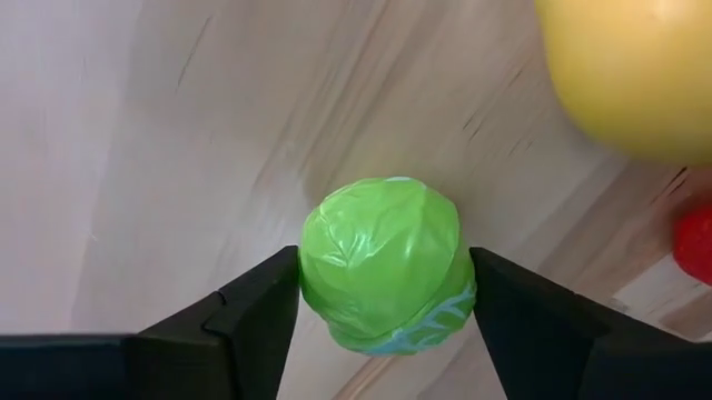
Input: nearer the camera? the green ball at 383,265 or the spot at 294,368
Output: the green ball at 383,265
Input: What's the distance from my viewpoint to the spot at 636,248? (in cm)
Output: 11.8cm
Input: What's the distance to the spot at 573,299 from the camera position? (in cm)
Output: 7.3cm
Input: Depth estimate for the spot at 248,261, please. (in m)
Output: 0.131m
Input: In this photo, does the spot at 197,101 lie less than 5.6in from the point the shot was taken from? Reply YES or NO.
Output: YES
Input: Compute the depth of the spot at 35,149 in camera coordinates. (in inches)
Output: 4.5in
